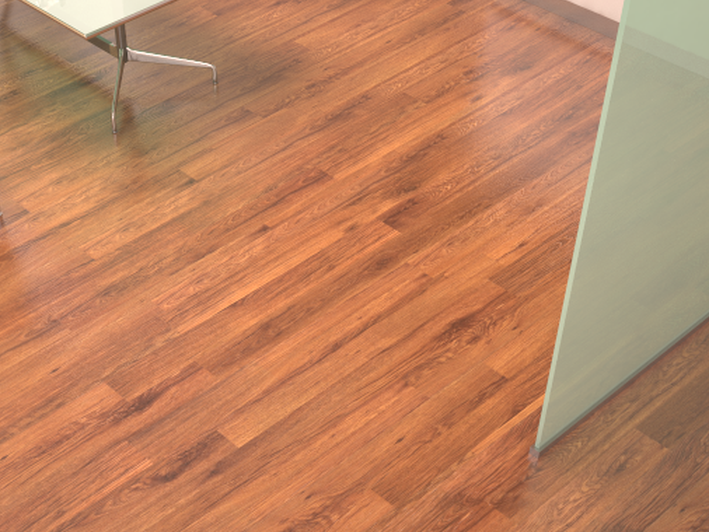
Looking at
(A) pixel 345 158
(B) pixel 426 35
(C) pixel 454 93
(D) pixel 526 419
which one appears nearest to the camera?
(D) pixel 526 419

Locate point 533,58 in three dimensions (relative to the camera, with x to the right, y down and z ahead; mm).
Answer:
(735, -850, 5357)

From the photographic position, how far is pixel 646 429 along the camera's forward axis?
3681 mm

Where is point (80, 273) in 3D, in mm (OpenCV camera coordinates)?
(-928, 24, 4175)

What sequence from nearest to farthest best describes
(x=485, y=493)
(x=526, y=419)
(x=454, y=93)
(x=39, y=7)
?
(x=485, y=493) < (x=526, y=419) < (x=39, y=7) < (x=454, y=93)

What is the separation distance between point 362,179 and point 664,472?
166 cm

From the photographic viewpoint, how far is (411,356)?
154 inches

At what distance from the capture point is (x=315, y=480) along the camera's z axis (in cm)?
348

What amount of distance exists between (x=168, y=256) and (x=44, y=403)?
31.1 inches

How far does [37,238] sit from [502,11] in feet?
7.95

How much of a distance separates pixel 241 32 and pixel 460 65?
3.13ft

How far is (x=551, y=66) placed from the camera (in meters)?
5.31

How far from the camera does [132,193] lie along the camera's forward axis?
4.54 metres

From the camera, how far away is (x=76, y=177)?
4.62 metres

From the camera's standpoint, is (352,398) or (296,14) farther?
(296,14)

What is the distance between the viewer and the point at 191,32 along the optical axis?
216 inches

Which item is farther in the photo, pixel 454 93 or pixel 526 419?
pixel 454 93

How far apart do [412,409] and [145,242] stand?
120 cm

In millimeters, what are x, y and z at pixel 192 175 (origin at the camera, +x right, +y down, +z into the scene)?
(-601, -332, 4640)

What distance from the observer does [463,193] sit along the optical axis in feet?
15.1

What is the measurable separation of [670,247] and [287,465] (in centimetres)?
123

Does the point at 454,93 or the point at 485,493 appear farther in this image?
the point at 454,93

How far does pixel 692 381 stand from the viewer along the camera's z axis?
385cm
